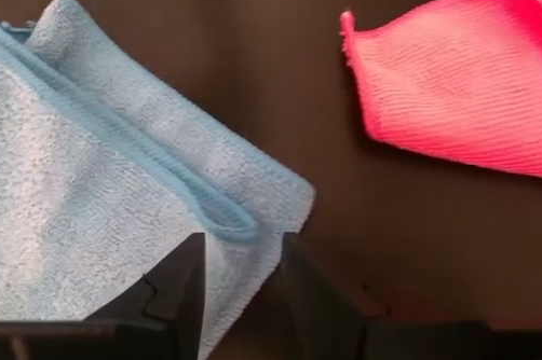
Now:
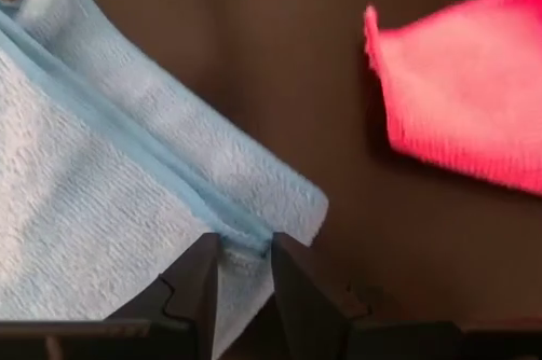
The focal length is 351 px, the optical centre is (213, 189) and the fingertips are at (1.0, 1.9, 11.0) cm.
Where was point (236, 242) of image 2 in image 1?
[229, 232]
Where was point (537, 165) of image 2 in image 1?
[502, 146]
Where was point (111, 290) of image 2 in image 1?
[123, 283]
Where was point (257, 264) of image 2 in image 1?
[250, 250]
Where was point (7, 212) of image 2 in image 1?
[27, 218]
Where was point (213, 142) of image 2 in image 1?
[208, 144]
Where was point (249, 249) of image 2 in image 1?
[242, 237]
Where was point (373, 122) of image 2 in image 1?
[354, 116]
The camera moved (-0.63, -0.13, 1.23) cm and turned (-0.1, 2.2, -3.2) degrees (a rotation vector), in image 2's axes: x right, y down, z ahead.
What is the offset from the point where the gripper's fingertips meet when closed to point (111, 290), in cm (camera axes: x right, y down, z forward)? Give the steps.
In image 1: (123, 283)
Lens distortion: small
Corrected for the turn = (123, 283) rotated by (0.1, -2.2, 3.2) degrees = (103, 278)
Shift in y = 278 - 290 = -12 px
Pixels from centre = 278 - 189 = 89 px
Depth = (focal length * move down - pixels from centre * move ahead) / shift = (351 * (-0.13) - 89 * 1.23) / (-12) = (-45.63 - 109.47) / (-12) = -155.1 / (-12) = 12.9 cm
Right of the camera = (x - centre x) * depth / focal length = (111 - 213) * 12.9 / 351 = -3.7 cm
Down from the camera = (y - centre y) * depth / focal length = (290 - 189) * 12.9 / 351 = 3.7 cm
From the fingertips = (right, down, depth) - fingertips = (-3.7, 3.7, 12.9) - (1.0, 1.9, 11.0) = (-4.7, 1.8, 1.9) cm
Between the fingers? no
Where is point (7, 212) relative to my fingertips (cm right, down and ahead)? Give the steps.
In image 1: (27, 218)
Lens distortion: small
Corrected for the turn = (27, 218) rotated by (0.1, -2.2, 3.2) degrees = (8, 207)
Shift in y = 207 - 212 = -5 px, too small to triangulate
Depth ~ 13.5 cm
Right of the camera = (x - centre x) * depth / focal length = (7 - 213) * 13.5 / 351 = -7.9 cm
Down from the camera = (y - centre y) * depth / focal length = (212 - 189) * 13.5 / 351 = 0.9 cm
From the fingertips = (right, down, depth) - fingertips = (-7.9, 0.9, 13.5) - (1.0, 1.9, 11.0) = (-8.9, -1.0, 2.5) cm
Between the fingers? no
